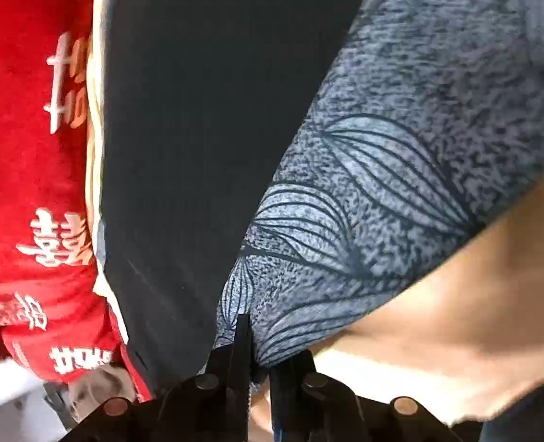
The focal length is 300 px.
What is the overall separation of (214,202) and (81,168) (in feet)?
1.212

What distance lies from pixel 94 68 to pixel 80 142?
12.9cm

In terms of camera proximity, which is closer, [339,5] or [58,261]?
[339,5]

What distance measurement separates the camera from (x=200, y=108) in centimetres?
17.2

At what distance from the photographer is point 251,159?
15.4 cm

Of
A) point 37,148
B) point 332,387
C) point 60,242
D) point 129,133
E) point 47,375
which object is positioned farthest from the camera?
point 47,375

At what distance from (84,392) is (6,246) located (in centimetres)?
105.6

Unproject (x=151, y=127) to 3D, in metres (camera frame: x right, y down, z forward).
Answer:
(-0.097, -0.079, 0.220)

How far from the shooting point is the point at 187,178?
196 mm

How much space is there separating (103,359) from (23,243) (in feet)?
2.733

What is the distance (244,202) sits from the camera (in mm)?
163

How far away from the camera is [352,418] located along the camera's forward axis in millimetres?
60

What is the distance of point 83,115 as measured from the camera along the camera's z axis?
1.162 feet

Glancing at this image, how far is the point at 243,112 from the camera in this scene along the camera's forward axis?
0.491 ft

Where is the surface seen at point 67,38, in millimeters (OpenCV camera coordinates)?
(-250, -239, 252)

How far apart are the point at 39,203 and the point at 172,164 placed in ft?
1.296

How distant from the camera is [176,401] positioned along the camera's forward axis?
0.066 metres

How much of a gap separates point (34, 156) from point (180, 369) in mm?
389

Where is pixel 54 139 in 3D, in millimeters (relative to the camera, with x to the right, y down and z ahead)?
(-320, -131, 340)

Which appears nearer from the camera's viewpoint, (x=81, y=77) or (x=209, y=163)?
(x=209, y=163)

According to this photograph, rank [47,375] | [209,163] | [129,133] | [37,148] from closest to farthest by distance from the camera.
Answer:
[209,163] < [129,133] < [37,148] < [47,375]

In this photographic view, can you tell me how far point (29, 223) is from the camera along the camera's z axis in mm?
425

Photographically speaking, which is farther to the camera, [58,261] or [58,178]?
[58,261]
